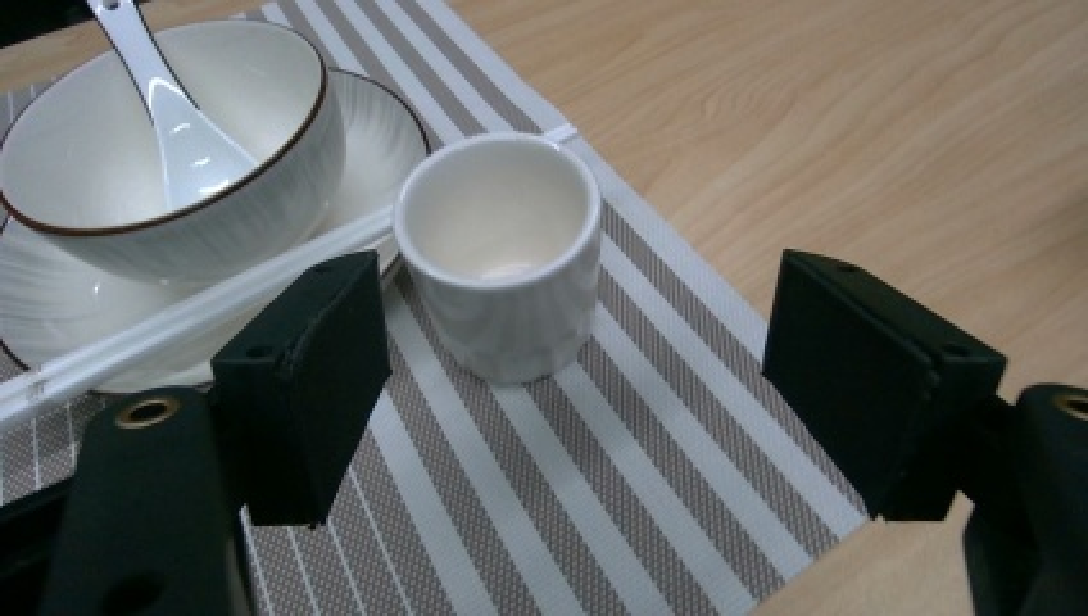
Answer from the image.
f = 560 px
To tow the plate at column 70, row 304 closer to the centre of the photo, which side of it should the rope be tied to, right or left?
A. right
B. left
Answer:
A. right
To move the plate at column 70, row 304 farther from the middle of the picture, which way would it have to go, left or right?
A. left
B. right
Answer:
A. left
